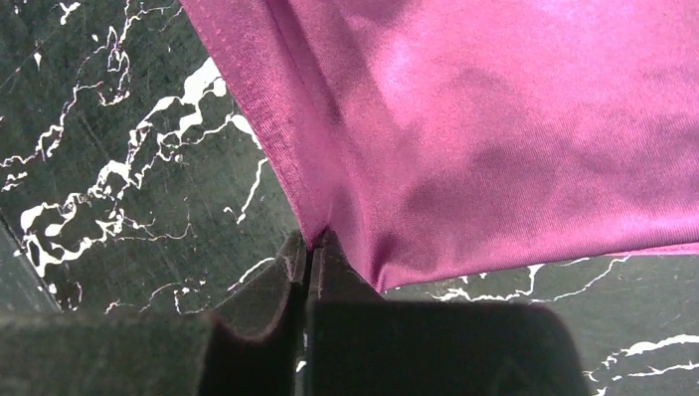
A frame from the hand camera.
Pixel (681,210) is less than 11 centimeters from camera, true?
no
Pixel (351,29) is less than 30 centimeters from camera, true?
yes
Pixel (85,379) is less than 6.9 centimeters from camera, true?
yes
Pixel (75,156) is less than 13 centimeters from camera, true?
no
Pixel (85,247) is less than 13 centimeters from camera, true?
no
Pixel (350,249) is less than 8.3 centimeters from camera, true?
no
